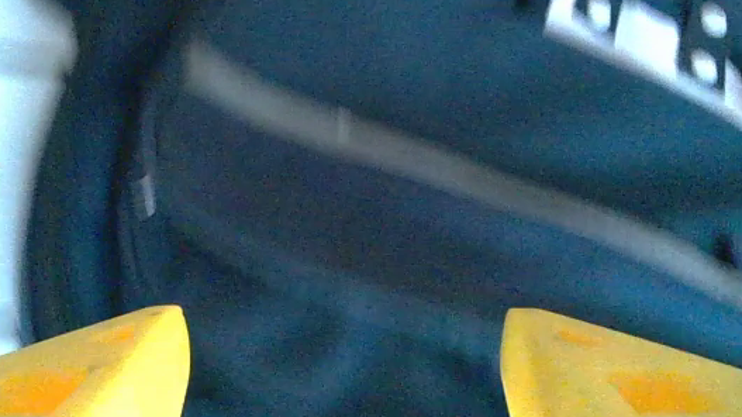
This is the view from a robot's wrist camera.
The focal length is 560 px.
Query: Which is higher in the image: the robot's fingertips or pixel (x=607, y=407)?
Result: the robot's fingertips
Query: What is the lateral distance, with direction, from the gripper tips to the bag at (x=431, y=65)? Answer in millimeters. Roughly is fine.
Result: 39 mm right
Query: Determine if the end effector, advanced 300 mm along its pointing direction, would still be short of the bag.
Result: no
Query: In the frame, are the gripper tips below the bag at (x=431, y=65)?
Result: yes
